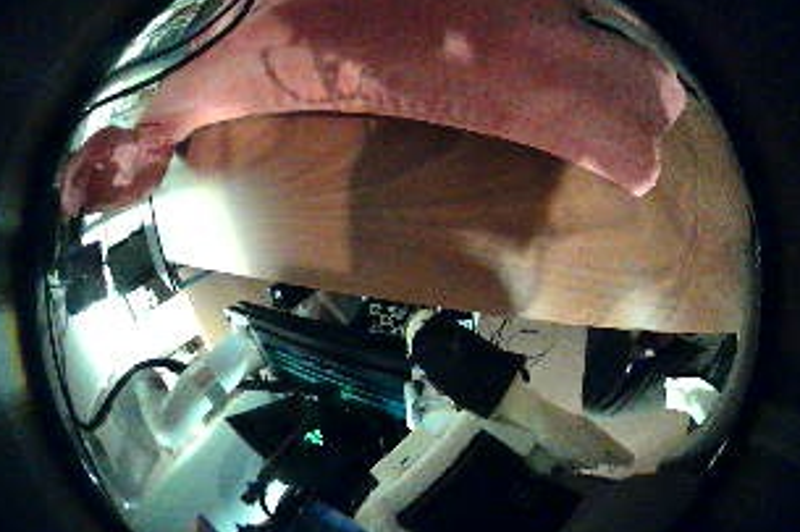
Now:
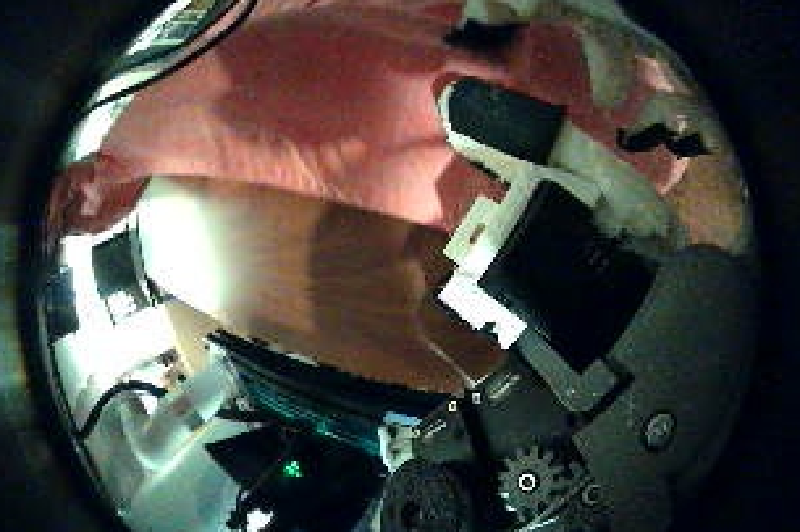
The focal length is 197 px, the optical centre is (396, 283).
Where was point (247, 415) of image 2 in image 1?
[271, 385]
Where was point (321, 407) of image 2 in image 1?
[346, 369]
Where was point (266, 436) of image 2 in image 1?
[288, 406]
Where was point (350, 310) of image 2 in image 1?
[391, 234]
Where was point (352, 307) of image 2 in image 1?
[394, 231]
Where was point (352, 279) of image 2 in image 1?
[395, 200]
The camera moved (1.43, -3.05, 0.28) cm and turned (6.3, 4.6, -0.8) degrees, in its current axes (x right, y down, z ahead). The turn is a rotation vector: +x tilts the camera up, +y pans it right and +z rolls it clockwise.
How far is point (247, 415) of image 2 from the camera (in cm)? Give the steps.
Match in image 1: (271, 385)
Lens distortion: too large to triangulate
Depth by eye ≈ 34.7 cm
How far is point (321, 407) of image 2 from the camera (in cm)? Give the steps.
Match in image 1: (346, 369)
Lens distortion: too large to triangulate
Depth by eye ≈ 25.4 cm
